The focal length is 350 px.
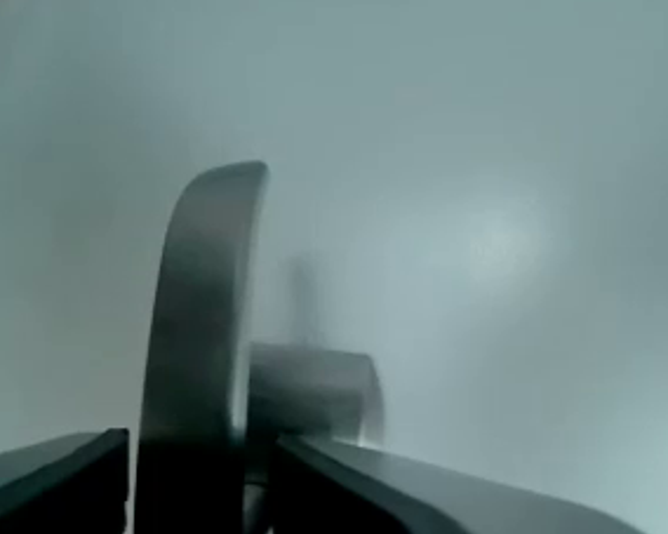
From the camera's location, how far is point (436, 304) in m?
0.145

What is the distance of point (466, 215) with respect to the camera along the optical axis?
0.496ft

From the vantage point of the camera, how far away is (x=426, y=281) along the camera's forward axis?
0.147 metres

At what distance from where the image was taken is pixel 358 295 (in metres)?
0.149

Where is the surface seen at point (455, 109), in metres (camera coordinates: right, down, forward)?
(0.058, -0.070, 0.163)

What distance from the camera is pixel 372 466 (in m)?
0.069

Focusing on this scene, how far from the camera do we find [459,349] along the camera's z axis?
14.0cm

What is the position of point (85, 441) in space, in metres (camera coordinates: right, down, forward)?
(-0.054, 0.042, 0.063)

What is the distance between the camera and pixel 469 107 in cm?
16.2

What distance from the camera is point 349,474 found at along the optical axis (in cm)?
6.6

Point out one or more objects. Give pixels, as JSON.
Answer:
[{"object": "handle", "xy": [198, 358]}]
